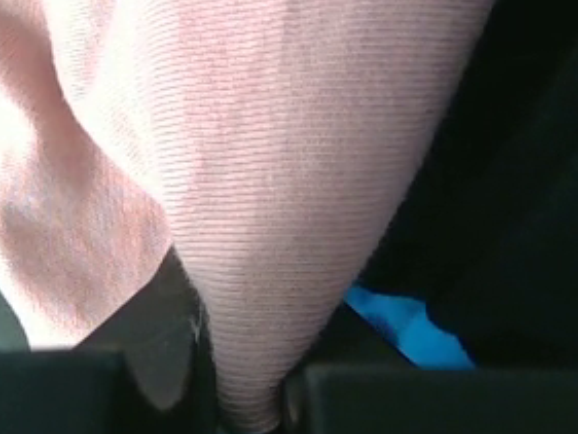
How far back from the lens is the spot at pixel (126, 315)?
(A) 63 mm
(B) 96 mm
(B)
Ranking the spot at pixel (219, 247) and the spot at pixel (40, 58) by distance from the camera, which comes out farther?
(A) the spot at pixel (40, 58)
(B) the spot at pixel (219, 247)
(A)
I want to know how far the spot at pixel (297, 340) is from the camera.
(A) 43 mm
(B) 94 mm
(B)
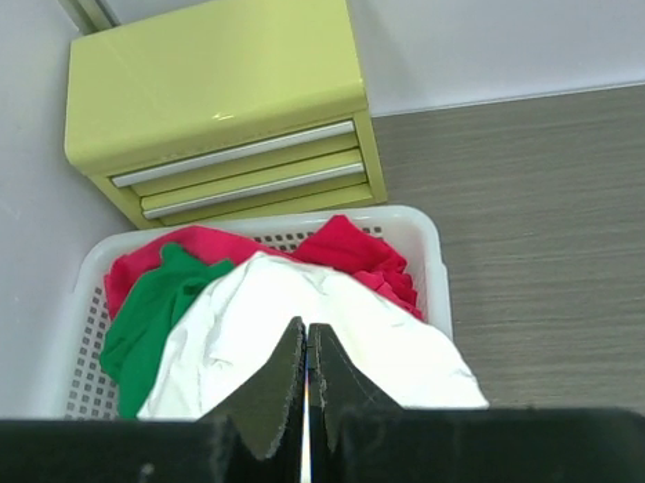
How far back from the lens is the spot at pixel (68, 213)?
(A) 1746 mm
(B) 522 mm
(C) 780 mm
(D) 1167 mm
(B)
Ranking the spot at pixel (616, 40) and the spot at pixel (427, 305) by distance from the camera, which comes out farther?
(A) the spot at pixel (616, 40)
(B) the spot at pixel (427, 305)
(A)
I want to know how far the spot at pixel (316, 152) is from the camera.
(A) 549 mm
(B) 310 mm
(A)
